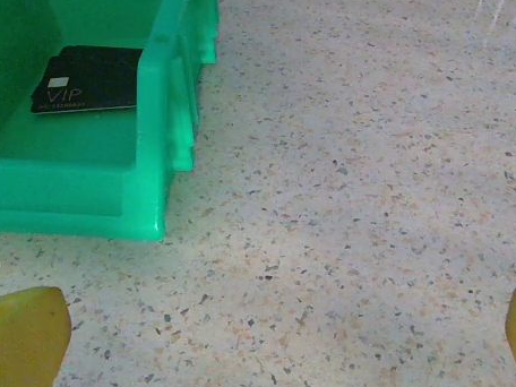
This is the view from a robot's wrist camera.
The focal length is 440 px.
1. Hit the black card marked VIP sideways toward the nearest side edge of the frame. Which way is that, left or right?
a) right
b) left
b) left
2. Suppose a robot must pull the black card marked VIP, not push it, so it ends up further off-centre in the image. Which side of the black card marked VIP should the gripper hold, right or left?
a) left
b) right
a) left
